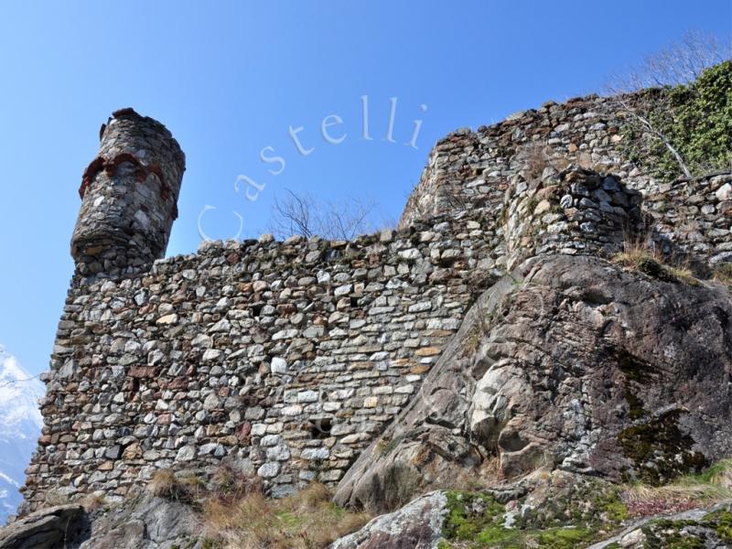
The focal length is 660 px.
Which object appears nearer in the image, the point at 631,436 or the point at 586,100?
the point at 631,436

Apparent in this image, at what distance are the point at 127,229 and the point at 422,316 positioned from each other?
189 inches

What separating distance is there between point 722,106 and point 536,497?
8812 millimetres

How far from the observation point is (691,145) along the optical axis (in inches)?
413

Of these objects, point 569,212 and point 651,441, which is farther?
point 569,212

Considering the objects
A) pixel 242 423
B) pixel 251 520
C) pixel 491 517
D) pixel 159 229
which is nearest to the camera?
pixel 491 517

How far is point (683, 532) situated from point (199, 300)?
6546 mm

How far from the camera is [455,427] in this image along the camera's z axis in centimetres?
568

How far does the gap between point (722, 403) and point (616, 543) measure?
1899 millimetres

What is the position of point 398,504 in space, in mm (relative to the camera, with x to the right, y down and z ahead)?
(268, 1896, 5426)

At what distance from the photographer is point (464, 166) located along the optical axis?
37.0 feet

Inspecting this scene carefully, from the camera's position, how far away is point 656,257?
6.45 m

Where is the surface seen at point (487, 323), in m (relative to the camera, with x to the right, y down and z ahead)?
(1.12, 0.45, 6.07)

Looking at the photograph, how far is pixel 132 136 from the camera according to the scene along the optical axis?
1029cm

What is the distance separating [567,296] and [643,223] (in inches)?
67.9

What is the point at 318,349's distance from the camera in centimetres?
773

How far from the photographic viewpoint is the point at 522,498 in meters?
4.46

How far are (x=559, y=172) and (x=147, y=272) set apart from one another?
5.69 metres

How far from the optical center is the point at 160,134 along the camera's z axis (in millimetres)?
10609

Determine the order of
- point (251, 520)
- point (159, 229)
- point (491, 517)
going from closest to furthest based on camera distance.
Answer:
point (491, 517)
point (251, 520)
point (159, 229)

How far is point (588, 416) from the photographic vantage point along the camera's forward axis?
4.84 m

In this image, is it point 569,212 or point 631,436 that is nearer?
point 631,436

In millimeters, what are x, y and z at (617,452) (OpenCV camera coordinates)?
(1759, 1246, 4613)
